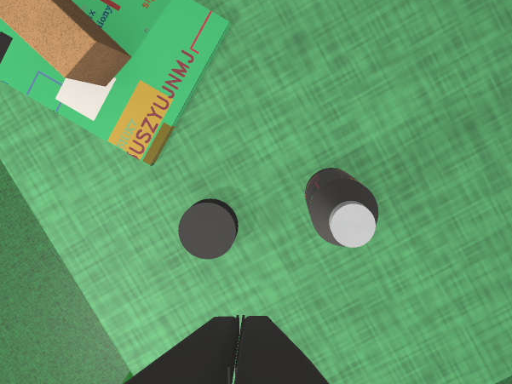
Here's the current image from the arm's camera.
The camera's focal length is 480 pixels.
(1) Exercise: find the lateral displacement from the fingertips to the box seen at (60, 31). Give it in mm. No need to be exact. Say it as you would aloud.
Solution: left one hundred forty-nine millimetres
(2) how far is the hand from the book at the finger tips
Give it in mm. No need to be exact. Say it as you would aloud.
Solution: three hundred forty-six millimetres
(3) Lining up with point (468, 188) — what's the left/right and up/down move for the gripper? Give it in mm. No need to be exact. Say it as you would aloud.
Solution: right two hundred three millimetres and up four millimetres
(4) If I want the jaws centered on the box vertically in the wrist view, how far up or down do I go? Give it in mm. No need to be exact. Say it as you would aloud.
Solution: up one hundred thirty-six millimetres
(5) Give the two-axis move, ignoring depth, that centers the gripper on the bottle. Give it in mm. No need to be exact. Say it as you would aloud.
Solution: right fifty-seven millimetres and up nine millimetres
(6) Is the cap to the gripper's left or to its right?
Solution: left
